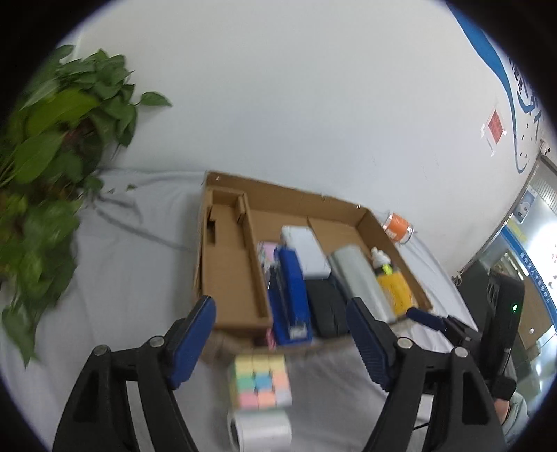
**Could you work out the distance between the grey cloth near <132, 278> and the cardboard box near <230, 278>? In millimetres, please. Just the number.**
156

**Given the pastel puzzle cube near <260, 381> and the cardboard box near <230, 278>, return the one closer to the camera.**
pastel puzzle cube

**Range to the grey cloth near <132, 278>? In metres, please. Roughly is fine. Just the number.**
0.26

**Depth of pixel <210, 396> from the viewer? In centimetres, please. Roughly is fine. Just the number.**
19

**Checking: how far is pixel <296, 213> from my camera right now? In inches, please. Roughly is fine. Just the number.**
21

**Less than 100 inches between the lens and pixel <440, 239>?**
yep

